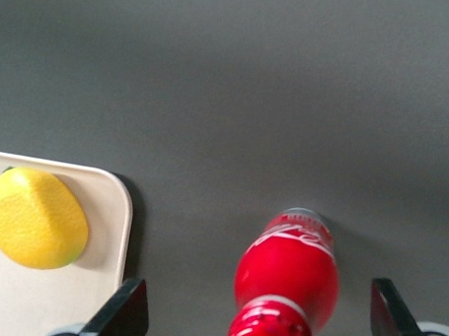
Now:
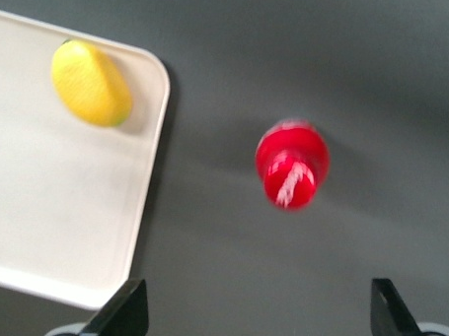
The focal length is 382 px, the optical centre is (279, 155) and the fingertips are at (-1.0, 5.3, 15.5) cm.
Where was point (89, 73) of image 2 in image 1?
[27, 207]
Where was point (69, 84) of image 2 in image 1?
[3, 223]
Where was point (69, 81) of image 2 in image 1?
[3, 219]
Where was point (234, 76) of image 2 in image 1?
[209, 184]
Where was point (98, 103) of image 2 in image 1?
[38, 243]
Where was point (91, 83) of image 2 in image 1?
[29, 219]
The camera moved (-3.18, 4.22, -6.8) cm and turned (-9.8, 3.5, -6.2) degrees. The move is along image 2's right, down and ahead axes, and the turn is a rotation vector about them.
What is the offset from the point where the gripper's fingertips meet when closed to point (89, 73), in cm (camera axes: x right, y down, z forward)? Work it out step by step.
Match in image 1: (27, 207)
Lens distortion: small
With the camera's turn undone = (27, 207) rotated by (9.8, -3.5, 6.2) degrees = (-8, 112)
Parallax in x = -8 − 89 = -97 px
Pixels from centre = -8 − 279 = -287 px
Depth = (focal length × move right − pixels from centre × move ahead) ÷ parallax = (382 × (-3.18) − (-287) × (-6.8)) ÷ (-97) = (-1214.76 − 1951.6) ÷ (-97) = -3166.36 ÷ (-97) = 32.6 cm
Right of the camera ≈ -16.4 cm
Down from the camera ≈ -7.1 cm
From the fingertips = (right, down, depth) − fingertips = (-16.4, -7.1, 32.6) − (-1.0, 5.3, 15.5) = (-15.4, -12.4, 17.1) cm
Between the fingers? no
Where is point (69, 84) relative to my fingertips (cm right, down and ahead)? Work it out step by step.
Match in image 1: (3, 223)
Lens distortion: small
With the camera's turn undone = (3, 223) rotated by (9.8, -3.5, 6.2) degrees = (-34, 126)
Parallax in x = -34 − 69 = -103 px
Pixels from centre = -34 − 279 = -313 px
Depth = (focal length × move right − pixels from centre × move ahead) ÷ parallax = (382 × (-3.18) − (-313) × (-6.8)) ÷ (-103) = (-1214.76 − 2128.4) ÷ (-103) = -3343.16 ÷ (-103) = 32.5 cm
Right of the camera ≈ -18.1 cm
Down from the camera ≈ -6.1 cm
From the fingertips = (right, down, depth) − fingertips = (-18.1, -6.1, 32.5) − (-1.0, 5.3, 15.5) = (-17.1, -11.4, 17.0) cm
Between the fingers? no
